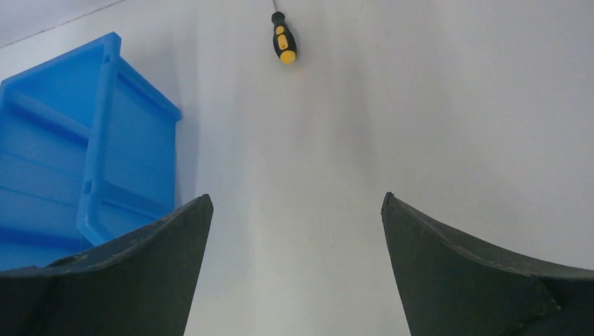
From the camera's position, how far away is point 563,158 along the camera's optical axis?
0.753ft

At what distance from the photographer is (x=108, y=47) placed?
28.3 centimetres

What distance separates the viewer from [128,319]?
0.077 metres

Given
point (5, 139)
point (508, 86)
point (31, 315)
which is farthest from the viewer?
point (5, 139)

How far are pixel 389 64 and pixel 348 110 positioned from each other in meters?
0.063

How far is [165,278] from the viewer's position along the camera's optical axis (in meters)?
0.099

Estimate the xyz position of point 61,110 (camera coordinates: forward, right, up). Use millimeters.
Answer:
(359, -286, 69)

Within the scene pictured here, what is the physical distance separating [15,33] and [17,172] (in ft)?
1.394

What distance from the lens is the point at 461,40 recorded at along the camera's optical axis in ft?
0.944

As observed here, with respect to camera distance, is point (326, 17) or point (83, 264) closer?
point (83, 264)

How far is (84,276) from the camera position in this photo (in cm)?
6.2

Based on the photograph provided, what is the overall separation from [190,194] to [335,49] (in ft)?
0.720

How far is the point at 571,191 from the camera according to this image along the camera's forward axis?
22.1 cm

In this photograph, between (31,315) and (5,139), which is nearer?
(31,315)

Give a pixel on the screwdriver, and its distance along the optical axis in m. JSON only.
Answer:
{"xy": [284, 43], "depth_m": 0.329}

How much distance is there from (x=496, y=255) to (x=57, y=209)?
39.8 cm

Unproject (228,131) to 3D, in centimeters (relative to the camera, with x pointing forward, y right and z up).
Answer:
(33.1, -7.8, 4.0)

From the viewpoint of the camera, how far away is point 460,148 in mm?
254
